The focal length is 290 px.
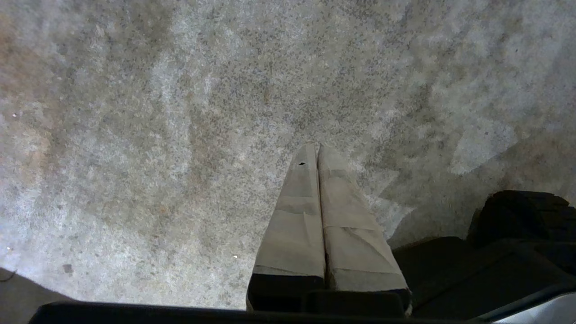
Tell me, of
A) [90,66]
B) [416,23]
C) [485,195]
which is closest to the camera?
[416,23]

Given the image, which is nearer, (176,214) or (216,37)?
(216,37)

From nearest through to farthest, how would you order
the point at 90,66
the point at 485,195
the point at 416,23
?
the point at 416,23
the point at 90,66
the point at 485,195

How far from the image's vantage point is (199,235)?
531 mm

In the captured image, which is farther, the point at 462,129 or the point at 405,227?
the point at 405,227

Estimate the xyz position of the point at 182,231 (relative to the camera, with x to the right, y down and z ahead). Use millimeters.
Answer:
(-191, 117, 529)

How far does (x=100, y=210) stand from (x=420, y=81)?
0.577m

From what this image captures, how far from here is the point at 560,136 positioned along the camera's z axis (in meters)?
0.446

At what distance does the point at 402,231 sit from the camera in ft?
1.685

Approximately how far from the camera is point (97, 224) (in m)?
0.535

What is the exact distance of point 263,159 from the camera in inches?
18.79

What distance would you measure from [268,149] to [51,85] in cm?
35.2

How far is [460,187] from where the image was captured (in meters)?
0.481

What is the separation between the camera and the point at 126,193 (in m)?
0.509

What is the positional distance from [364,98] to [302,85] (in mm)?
95

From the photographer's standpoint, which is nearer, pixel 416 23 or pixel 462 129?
pixel 416 23

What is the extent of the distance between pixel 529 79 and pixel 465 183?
0.174 metres

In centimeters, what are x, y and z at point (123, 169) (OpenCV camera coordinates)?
(-27.9, 0.6, 49.4)

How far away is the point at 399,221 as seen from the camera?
1.665 feet

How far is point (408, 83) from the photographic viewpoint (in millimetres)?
428

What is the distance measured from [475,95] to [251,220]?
1.331 ft

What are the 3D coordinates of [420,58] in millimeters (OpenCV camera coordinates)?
(190, -155, 416)

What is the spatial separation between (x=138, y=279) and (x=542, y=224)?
2.196ft
